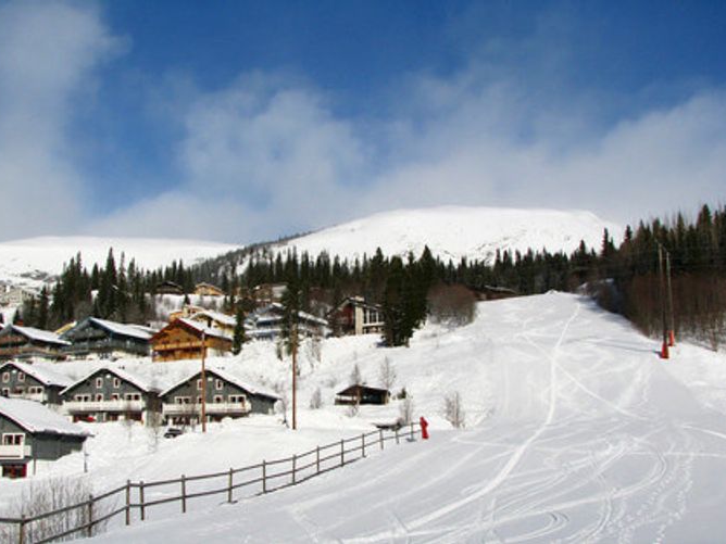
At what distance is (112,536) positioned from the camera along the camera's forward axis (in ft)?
47.8

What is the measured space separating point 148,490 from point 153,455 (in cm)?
938

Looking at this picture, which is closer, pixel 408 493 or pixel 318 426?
pixel 408 493

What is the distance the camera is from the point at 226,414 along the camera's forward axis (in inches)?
2621

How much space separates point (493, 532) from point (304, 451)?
24.5m

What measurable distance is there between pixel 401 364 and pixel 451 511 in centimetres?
5796

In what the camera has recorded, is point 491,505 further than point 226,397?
No

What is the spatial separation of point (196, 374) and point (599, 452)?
4725 cm

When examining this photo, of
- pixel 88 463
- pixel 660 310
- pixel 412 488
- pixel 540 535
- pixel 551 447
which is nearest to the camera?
pixel 540 535

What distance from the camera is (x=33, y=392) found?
74.8 m

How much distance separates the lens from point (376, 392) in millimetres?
63816

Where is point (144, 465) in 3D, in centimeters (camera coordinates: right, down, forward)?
(-1243, 1098, 3847)

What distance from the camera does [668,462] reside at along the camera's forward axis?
23649 millimetres

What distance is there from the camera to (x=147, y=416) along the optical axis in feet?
225

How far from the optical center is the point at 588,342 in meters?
78.5

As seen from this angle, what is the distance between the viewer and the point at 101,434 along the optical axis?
201 ft

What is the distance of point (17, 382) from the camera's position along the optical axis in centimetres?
7490

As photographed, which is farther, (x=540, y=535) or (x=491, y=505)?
(x=491, y=505)

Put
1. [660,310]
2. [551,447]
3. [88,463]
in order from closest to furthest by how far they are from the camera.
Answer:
[551,447], [88,463], [660,310]

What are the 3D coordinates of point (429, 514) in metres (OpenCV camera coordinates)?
(1.56, 5.70, 16.21)

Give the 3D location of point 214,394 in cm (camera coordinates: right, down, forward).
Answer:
(-1476, 1223, 6771)

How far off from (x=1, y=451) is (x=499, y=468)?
4354 cm

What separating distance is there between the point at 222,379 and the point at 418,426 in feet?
86.9
